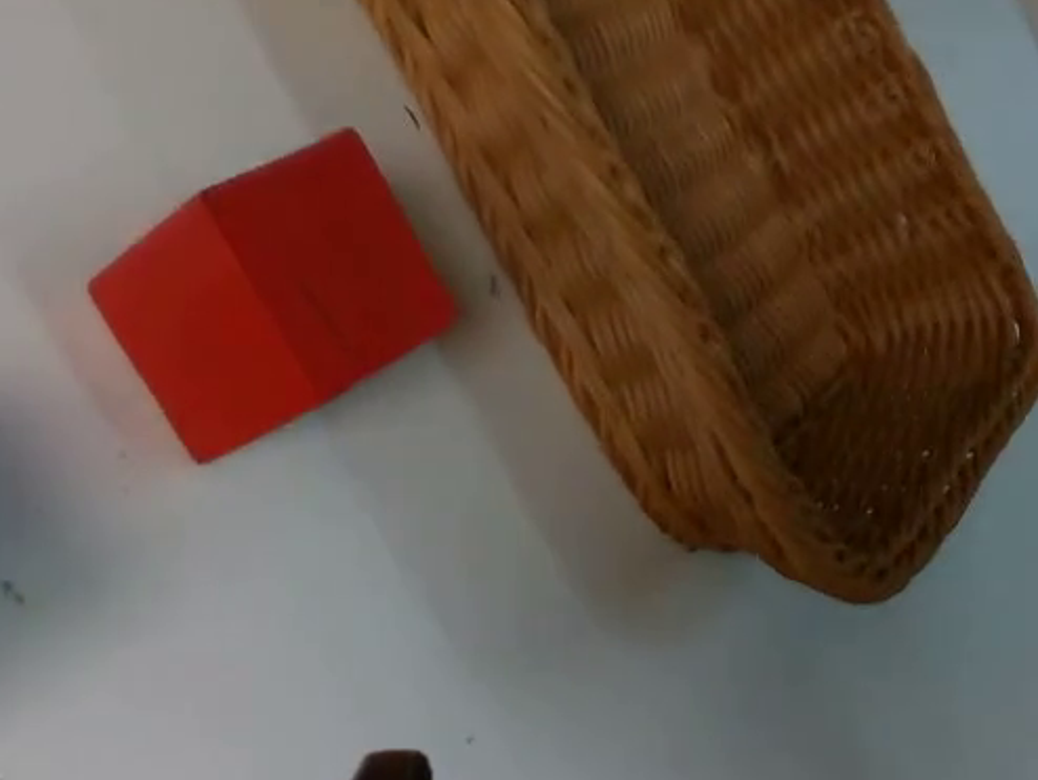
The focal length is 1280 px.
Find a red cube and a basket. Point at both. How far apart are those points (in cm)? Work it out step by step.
Red cube: pixel (284, 286), depth ≈ 26.5 cm
Basket: pixel (704, 152), depth ≈ 46.4 cm
Difference across the image ≈ 14.1 cm
Depth difference = 46.4 - 26.5 = 19.9 cm
Distance = √(difference across the image² + depth difference²) = √(14.1² + 19.9²) = 24.4 cm
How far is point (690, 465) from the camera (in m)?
0.358
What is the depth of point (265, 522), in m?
0.306
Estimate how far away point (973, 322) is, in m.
0.444
